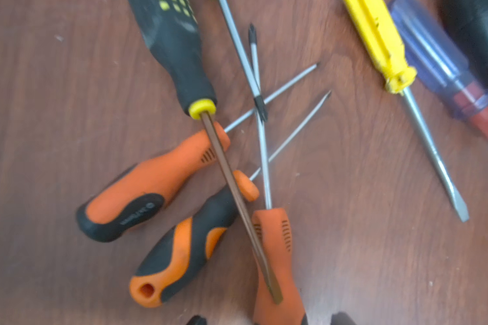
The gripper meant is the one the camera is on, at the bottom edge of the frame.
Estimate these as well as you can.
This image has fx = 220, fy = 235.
Need the left-right offset of the orange-handled screwdriver at (143, 189) wrt the fingertips. (Unit: cm) Roughly is fine.
left 6 centimeters
From where this photo was taken, how far away is the orange-handled screwdriver at (143, 189) (cm)? Roughly is fine.
approximately 11 centimeters
My hand camera: how far up or down to the orange-handled screwdriver at (143, 189) from my aim (cm)? Roughly is fine.
up 4 centimeters
